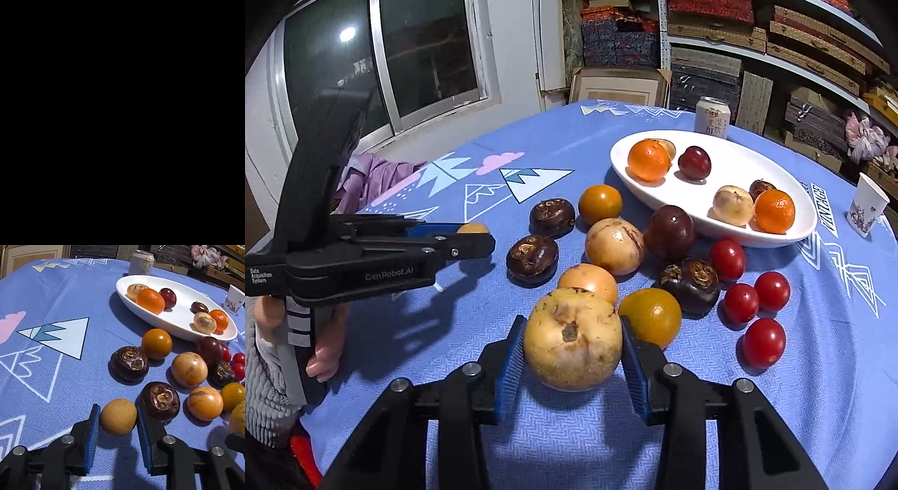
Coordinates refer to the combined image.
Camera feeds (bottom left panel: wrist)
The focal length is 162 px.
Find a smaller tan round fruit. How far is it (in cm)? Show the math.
Position in the image: (118, 417)
Endpoints: (113, 435), (123, 398)
Size in pixels = sqrt((123 - 113)**2 + (435 - 398)**2) = 38 px
True size ~ 2.7 cm
Distance = focal length * true size / size in pixels = 162 * 2.7 / 38 = 11.5 cm
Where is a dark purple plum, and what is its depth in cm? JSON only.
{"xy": [208, 350], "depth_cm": 17.5}
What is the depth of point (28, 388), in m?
0.148
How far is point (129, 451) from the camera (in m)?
0.124
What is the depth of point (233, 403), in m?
0.148
